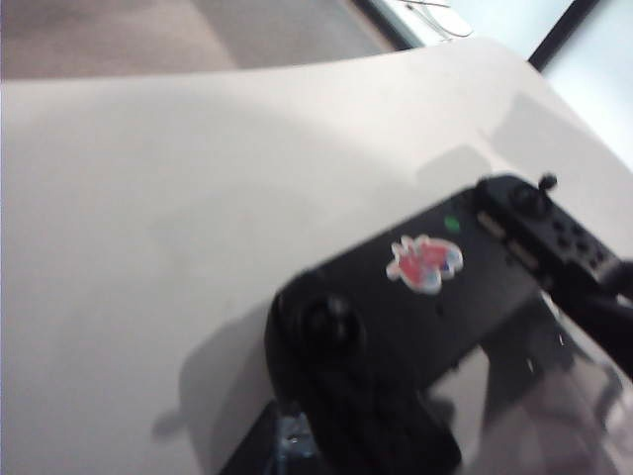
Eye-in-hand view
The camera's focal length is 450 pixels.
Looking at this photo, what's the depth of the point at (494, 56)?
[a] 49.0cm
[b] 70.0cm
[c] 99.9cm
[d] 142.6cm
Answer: a
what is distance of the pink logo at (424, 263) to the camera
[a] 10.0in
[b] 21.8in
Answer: a
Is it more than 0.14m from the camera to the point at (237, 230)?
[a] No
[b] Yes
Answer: b
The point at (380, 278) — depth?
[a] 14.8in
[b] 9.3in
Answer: b
